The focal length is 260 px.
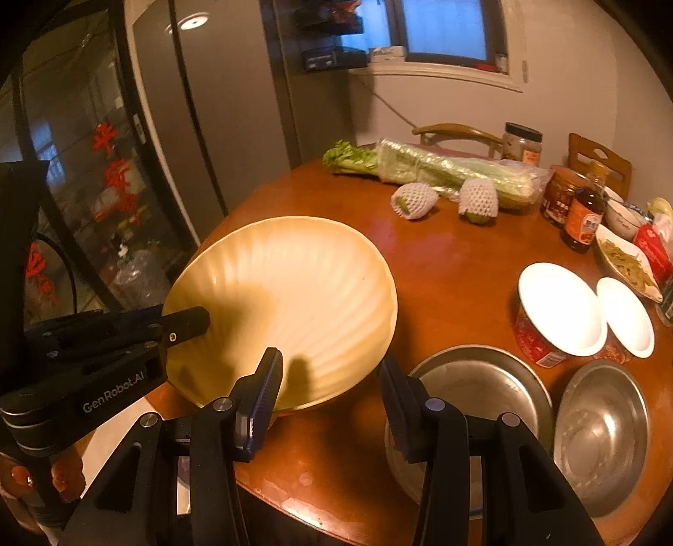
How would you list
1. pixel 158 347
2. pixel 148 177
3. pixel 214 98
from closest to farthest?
pixel 158 347 < pixel 214 98 < pixel 148 177

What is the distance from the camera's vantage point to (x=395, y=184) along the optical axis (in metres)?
0.450

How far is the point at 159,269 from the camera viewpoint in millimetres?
1241

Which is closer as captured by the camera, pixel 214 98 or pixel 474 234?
pixel 474 234

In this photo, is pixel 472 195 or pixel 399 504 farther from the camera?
pixel 472 195

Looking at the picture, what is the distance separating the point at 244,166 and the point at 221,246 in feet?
3.179

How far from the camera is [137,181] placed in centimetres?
116.2

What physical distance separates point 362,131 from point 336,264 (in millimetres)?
1420

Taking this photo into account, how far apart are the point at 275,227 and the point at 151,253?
142.2 centimetres

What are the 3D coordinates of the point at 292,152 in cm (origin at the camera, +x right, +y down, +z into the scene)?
(-14.9, -51.0, 87.9)

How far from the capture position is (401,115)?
1130 mm

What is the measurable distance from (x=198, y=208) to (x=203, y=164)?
0.348 metres

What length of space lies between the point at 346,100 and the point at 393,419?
4.821 ft

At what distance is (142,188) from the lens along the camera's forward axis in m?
1.220

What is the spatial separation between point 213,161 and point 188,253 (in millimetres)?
908

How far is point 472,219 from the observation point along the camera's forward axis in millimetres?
330

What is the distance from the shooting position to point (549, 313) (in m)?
0.170

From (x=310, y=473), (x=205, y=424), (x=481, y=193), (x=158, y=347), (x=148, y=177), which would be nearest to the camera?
(x=205, y=424)

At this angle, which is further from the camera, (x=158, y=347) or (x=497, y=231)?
(x=497, y=231)

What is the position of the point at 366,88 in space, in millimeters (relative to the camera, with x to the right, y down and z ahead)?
(183, -1057, 1077)

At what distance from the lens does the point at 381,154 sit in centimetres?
40.4

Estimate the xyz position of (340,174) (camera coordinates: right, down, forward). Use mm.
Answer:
(18, -237, 511)

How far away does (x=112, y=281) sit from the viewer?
3.561ft
